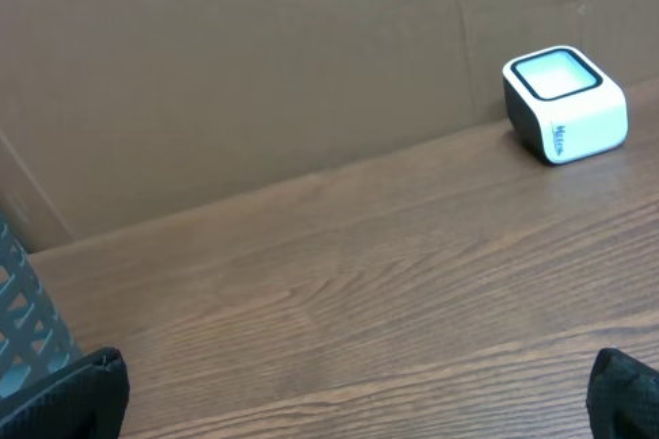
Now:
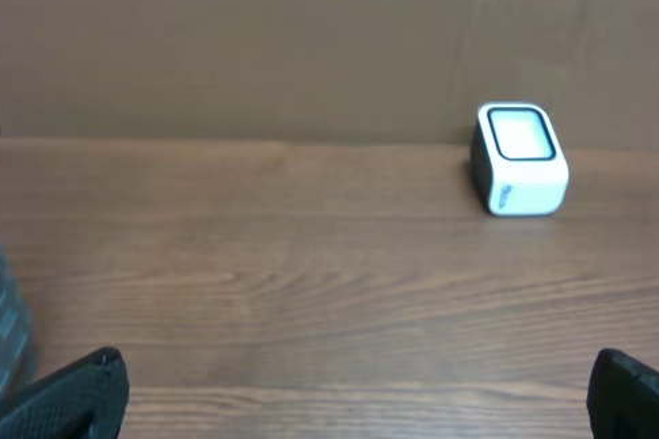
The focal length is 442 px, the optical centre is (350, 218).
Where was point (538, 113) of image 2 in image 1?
[568, 50]
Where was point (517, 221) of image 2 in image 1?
[584, 162]
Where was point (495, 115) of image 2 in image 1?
[521, 67]
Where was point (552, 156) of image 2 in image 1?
[598, 83]
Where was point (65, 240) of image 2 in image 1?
[127, 305]
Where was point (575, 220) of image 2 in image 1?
[652, 142]
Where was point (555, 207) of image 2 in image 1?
[623, 137]
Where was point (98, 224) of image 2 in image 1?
[156, 284]
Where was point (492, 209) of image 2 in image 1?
[551, 158]
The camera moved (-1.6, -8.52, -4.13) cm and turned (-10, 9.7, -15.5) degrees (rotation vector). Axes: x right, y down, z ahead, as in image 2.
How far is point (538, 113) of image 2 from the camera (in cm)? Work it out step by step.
Same point in image 1: (568, 50)
Lens distortion: small
Without the rotation = (568, 50) rotated by (10, -9.7, 15.5) degrees = (540, 29)
Shift in y = 29 − 113 = -84 px
Pixels from centre = 29 − 218 = -189 px
Depth = (focal length × move down − pixels from centre × move ahead) / shift = (442 × (-8.52) − (-189) × (-4.13)) / (-84) = (-3765.84 − 780.57) / (-84) = -4546.41 / (-84) = 54.1 cm
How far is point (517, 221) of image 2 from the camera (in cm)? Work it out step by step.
Same point in image 1: (584, 162)
Lens distortion: small
Without the rotation = (584, 162) rotated by (10, -9.7, 15.5) degrees = (516, 142)
Shift in y = 142 − 221 = -79 px
Pixels from centre = 142 − 218 = -76 px
Depth = (focal length × move down − pixels from centre × move ahead) / shift = (442 × (-8.52) − (-76) × (-4.13)) / (-79) = (-3765.84 − 313.88) / (-79) = -4079.72 / (-79) = 51.6 cm
